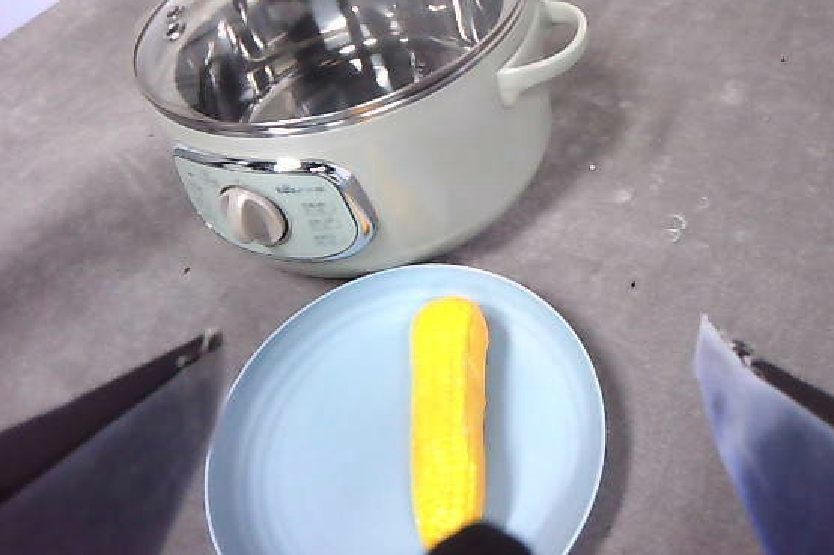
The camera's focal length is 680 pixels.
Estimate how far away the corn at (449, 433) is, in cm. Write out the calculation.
Real size ≈ 11.8 cm
Edges: (449, 297), (449, 534)
Apparent size = 534 - 297 = 237 px
Distance from the camera = focal length × real size / apparent size = 680 × 11.8 / 237 = 33.9 cm
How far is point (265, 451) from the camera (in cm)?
35.6
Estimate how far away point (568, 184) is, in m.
0.46
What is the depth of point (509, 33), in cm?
36.3
